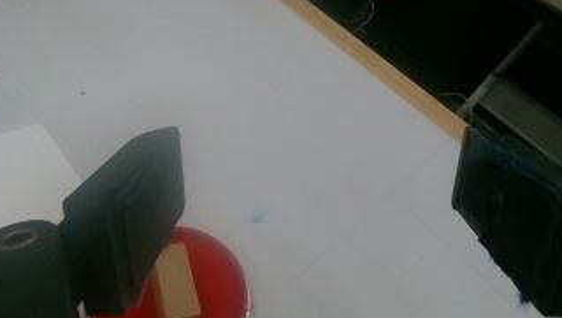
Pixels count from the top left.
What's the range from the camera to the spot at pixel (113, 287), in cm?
7
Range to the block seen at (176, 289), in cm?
17
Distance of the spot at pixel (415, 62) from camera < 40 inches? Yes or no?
no
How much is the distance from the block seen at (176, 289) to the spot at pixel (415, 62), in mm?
1818
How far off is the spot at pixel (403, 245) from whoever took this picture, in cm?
29
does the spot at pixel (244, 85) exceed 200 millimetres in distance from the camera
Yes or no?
yes
